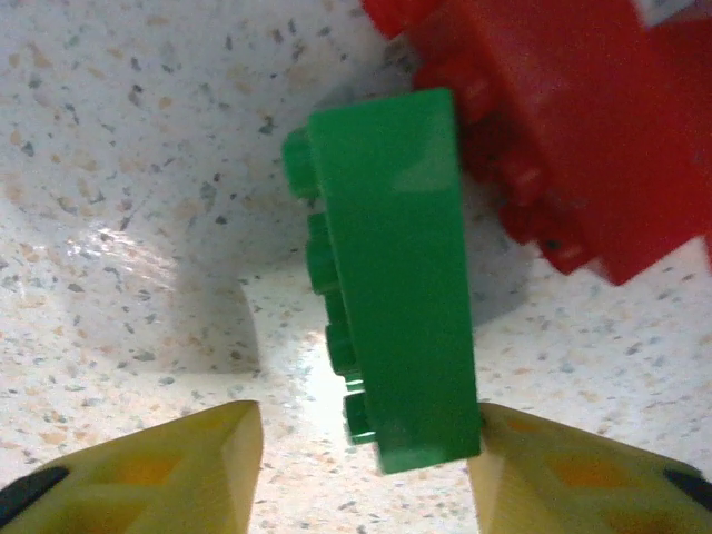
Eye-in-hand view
From the camera's point of view, is point (352, 59) more than 6 cm away?
Answer:
yes
How much distance separates the camera from point (302, 267)? A rough figure will do.
Answer:
9 cm
How far does the camera sit from point (634, 305)? A rough figure will do.
Answer:
11 cm
Point (659, 148) is how far from the camera? A rough figure will do.
Answer:
6 cm
